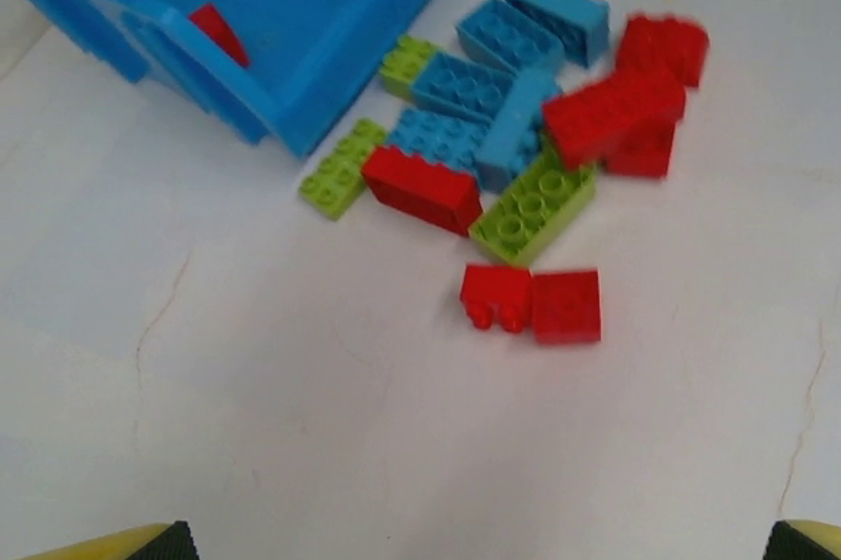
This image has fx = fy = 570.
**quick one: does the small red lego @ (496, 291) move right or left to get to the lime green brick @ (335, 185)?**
left

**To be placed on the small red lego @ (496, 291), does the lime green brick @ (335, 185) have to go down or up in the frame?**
down

